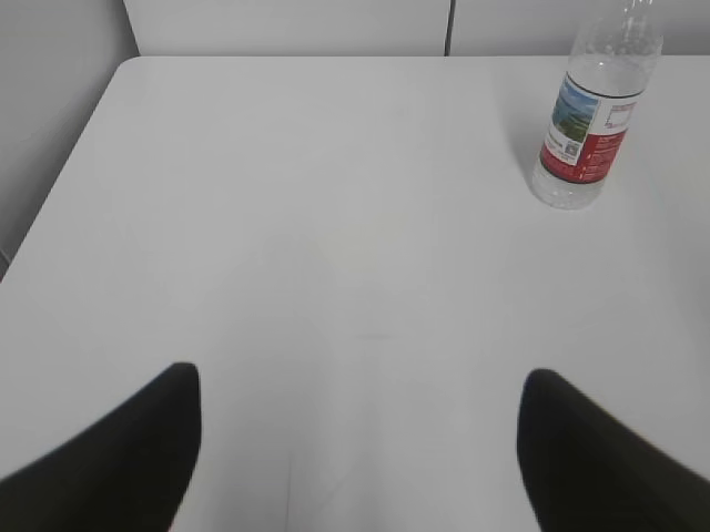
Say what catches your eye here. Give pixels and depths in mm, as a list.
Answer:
- bottle (595, 122): 418 mm

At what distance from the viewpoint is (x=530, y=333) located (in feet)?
1.292

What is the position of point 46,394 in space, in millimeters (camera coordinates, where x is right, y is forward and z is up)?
(-208, 366, -96)

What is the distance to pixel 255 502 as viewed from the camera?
12.45 inches

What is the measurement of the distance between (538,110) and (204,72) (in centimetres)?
39.2

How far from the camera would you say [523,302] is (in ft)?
1.358

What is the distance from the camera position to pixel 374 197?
498 mm

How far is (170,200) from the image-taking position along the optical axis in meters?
0.499

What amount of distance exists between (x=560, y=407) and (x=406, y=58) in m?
0.644

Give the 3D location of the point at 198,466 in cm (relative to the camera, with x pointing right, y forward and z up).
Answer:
(-2.7, 9.4, -3.7)

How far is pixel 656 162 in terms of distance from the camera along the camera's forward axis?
52.9 cm

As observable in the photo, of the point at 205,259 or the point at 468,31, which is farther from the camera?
the point at 468,31

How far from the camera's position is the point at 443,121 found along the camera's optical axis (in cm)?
58.3

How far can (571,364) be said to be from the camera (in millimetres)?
376

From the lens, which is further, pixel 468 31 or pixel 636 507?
pixel 468 31

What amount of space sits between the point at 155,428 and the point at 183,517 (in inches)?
0.58

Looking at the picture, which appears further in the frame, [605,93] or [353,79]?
[353,79]

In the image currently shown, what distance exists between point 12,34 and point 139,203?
0.633ft
